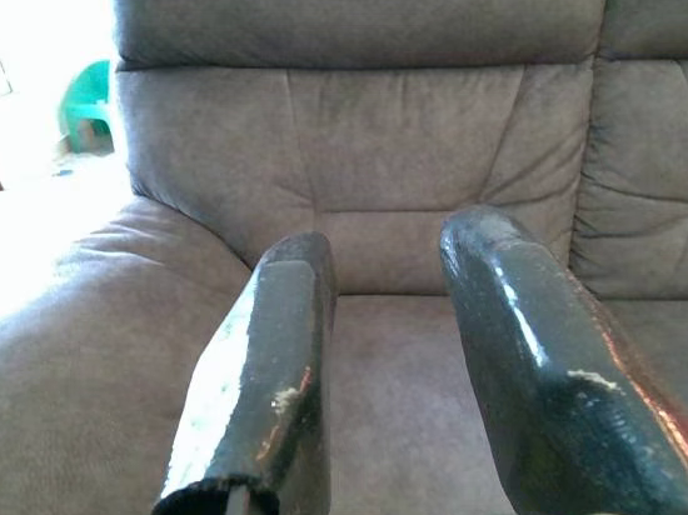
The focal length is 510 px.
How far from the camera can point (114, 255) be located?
0.596 m

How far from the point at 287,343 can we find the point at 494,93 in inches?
26.68

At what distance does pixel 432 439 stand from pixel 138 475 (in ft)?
0.856

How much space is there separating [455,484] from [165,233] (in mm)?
468

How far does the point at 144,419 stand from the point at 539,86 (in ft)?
2.025

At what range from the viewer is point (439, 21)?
24.65 inches

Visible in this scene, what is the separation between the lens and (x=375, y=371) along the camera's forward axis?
0.556m

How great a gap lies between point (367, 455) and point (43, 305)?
1.146 ft

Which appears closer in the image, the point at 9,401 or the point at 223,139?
the point at 9,401

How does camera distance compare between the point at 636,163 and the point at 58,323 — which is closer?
the point at 58,323

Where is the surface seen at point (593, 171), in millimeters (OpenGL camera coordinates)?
(342, 118, -688)

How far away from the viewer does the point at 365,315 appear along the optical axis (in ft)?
2.180

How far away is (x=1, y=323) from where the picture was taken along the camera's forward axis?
1.520 ft

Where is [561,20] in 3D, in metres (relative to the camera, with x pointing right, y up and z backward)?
(0.274, 0.300, -0.634)

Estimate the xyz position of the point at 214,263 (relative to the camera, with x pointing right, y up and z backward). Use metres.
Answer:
(-0.173, -0.006, -0.663)

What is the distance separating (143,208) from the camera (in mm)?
704

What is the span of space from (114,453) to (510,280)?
42.5 cm

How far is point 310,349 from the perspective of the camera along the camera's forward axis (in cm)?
6.1

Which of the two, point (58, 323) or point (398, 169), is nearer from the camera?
point (58, 323)

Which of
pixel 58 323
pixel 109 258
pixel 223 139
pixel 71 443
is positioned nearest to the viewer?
pixel 71 443

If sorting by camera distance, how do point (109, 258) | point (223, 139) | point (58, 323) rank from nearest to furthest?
point (58, 323), point (109, 258), point (223, 139)

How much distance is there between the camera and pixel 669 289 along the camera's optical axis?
69.6cm

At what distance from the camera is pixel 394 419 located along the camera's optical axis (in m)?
0.494
